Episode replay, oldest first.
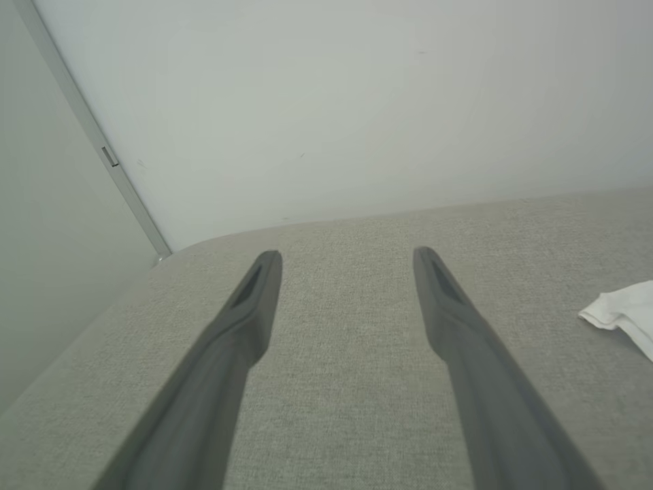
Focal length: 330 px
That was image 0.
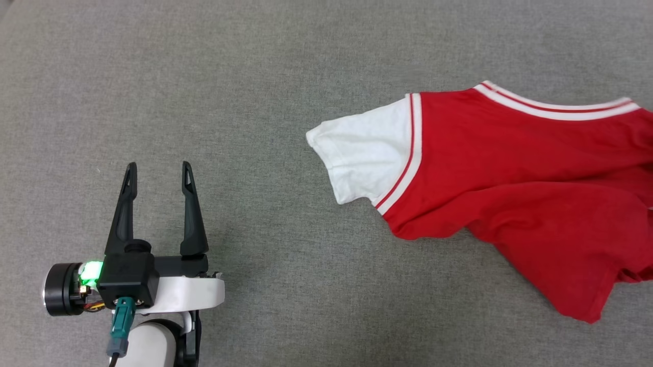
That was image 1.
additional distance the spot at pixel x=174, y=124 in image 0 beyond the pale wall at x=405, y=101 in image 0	4 inches
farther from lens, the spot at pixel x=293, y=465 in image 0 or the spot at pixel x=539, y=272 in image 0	the spot at pixel x=539, y=272 in image 0
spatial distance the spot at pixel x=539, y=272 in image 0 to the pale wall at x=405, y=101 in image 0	13 inches
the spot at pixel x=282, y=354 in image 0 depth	9 inches
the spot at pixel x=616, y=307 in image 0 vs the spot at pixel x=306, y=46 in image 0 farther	the spot at pixel x=306, y=46 in image 0
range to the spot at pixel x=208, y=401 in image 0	3 inches
